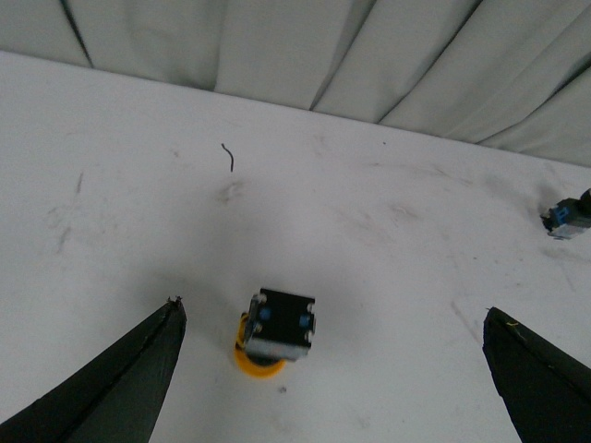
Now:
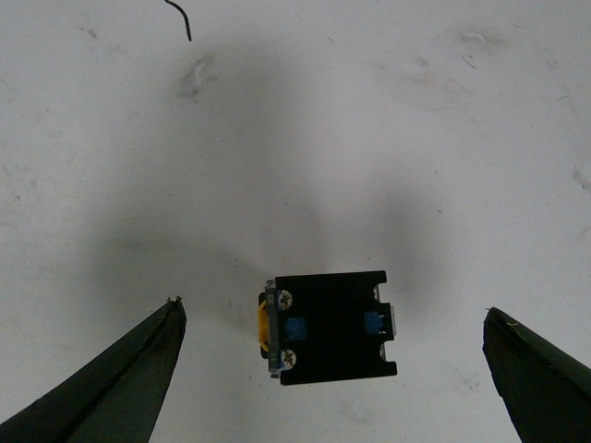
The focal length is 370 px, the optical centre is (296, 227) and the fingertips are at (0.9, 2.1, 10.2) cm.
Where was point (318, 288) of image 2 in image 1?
[280, 298]
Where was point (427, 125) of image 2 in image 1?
[362, 253]
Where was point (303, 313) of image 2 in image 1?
[270, 308]
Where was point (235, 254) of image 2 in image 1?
[227, 298]
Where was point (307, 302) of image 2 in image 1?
[273, 303]
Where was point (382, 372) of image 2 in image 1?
[304, 345]
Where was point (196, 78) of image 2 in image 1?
[229, 192]
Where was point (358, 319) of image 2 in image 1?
[296, 318]
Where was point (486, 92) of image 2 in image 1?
[402, 242]
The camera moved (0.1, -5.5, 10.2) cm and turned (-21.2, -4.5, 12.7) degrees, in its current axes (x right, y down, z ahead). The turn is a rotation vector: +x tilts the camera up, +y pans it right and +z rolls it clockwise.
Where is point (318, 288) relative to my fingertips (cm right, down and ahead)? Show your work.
In image 1: (280, 298)
Lens distortion: small
With the camera's turn undone = (280, 298) rotated by (21.2, 4.5, -12.7) degrees = (310, 159)
Shift in y = 159 − 288 = -129 px
Pixels from centre = 159 − 227 = -68 px
Depth = (focal length × move down − pixels from centre × move ahead) ÷ shift = (370 × (-5.5) − (-68) × 10.2) ÷ (-129) = (-2035 − (-693.6)) ÷ (-129) = -1341.4 ÷ (-129) = 10.4 cm
Right of the camera = (x − centre x) × depth ÷ focal length = (318 − 296) × 10.4 ÷ 370 = 0.6 cm
Down from the camera = (y − centre y) × depth ÷ focal length = (288 − 227) × 10.4 ÷ 370 = 1.7 cm
From the fingertips = (right, down, depth) − fingertips = (0.6, 1.7, 10.4) − (0.9, 2.1, 10.2) = (-0.3, -0.4, 0.2) cm
Between the fingers? yes
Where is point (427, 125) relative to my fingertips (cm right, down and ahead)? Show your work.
In image 1: (362, 253)
Lens distortion: small
With the camera's turn undone = (362, 253) rotated by (21.2, 4.5, -12.7) degrees = (385, 93)
Shift in x = 385 − 427 = -42 px
Pixels from centre = 385 − 296 = 89 px
Depth = (focal length × move right − pixels from centre × move ahead) ÷ shift = (370 × 0.1 − 89 × 10.2) ÷ (-42) = (37 − 907.8) ÷ (-42) = -870.8 ÷ (-42) = 20.7 cm
Right of the camera = (x − centre x) × depth ÷ focal length = (427 − 296) × 20.7 ÷ 370 = 7.3 cm
Down from the camera = (y − centre y) × depth ÷ focal length = (125 − 227) × 20.7 ÷ 370 = -5.7 cm
From the fingertips = (right, down, depth) − fingertips = (7.3, -5.7, 20.7) − (0.9, 2.1, 10.2) = (6.4, -7.8, 10.5) cm
Between the fingers? no
